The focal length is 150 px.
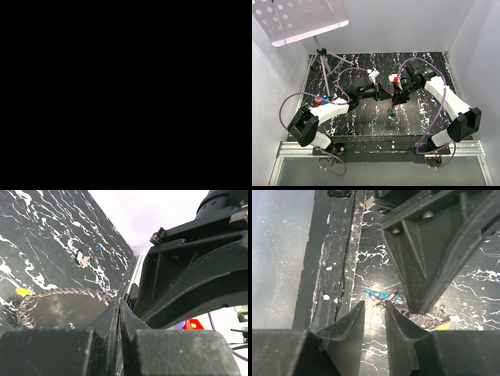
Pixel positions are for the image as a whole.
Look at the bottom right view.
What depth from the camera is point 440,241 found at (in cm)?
10.4

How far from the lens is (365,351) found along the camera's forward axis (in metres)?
0.355

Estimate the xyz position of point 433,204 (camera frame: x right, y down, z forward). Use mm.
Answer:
(35, -49, 92)

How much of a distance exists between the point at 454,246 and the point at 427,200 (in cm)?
3.3

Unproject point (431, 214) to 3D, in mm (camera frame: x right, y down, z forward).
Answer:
(37, -47, 102)

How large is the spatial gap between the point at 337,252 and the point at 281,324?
0.250 meters

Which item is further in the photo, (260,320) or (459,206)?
(260,320)

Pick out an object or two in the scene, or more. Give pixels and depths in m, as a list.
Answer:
- blue key [378, 294]: 0.364 m

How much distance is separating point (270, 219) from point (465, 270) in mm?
565

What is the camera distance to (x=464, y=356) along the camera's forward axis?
3.0 centimetres

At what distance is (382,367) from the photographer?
34.2 cm

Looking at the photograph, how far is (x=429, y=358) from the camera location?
38 millimetres

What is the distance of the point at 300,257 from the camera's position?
1.392ft

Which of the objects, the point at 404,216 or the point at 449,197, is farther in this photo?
the point at 404,216

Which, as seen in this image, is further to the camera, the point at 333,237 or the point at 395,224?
the point at 333,237

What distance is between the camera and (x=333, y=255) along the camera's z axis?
0.407 meters

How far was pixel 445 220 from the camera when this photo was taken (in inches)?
3.88

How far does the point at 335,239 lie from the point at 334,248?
0.079ft
